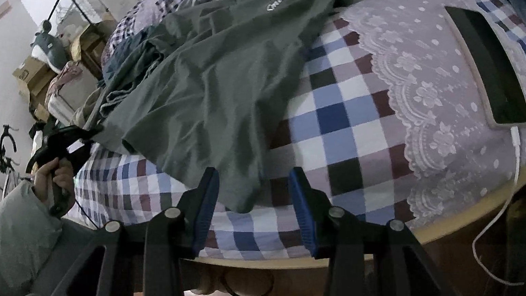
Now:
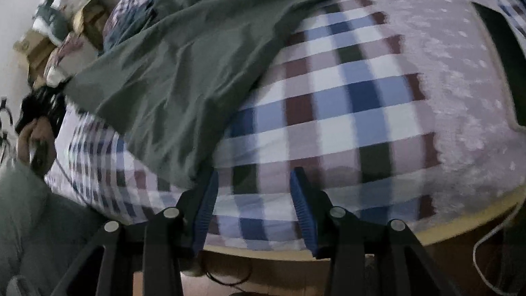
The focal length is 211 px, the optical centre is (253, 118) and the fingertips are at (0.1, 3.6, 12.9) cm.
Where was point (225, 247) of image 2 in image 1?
[224, 259]
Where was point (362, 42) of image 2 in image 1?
[335, 65]
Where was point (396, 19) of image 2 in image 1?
[369, 38]
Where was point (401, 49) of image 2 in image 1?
[373, 68]
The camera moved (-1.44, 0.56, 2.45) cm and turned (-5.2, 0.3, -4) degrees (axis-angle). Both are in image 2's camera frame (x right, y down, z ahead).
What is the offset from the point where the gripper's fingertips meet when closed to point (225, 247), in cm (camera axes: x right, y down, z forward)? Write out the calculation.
Match in image 1: (224, 259)
Lens distortion: too large to triangulate
Estimated depth ≈ 18.4 cm
Right of the camera ≈ -2.9 cm
Down from the camera ≈ 13.1 cm
Offset = (right, down, depth) − fingertips = (-2.9, 13.1, 18.4) − (0.1, 3.6, 12.9) = (-3.0, 9.5, 5.5) cm
Would closing now pinch that exact spot? no
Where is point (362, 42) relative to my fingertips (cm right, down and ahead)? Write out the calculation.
Match in image 1: (335, 65)
Lens distortion: too large to triangulate
Estimated depth ≈ 16.4 cm
Right of the camera ≈ 9.8 cm
Down from the camera ≈ -6.9 cm
Offset = (right, down, depth) − fingertips = (9.8, -6.9, 16.4) − (0.1, 3.6, 12.9) = (9.7, -10.5, 3.5) cm
Would closing now pinch that exact spot? no
